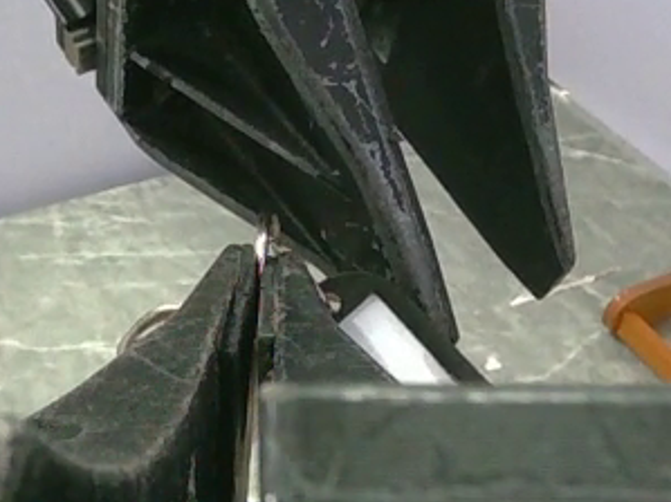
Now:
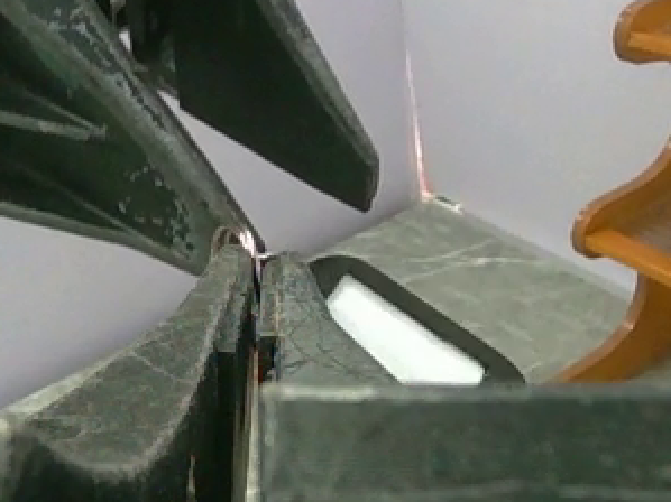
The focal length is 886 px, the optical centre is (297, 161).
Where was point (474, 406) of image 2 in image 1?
on the gripper
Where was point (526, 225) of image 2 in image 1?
[633, 126]
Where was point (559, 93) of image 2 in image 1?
out of view
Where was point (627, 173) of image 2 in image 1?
out of view
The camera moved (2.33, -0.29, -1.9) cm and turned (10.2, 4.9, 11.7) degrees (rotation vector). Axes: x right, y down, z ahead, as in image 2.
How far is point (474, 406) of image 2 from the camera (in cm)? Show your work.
In image 1: it moves with the camera, so can't triangulate
Depth: about 3.7 cm
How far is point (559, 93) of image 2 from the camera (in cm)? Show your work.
In image 1: out of view, so can't triangulate
Depth: about 80.6 cm
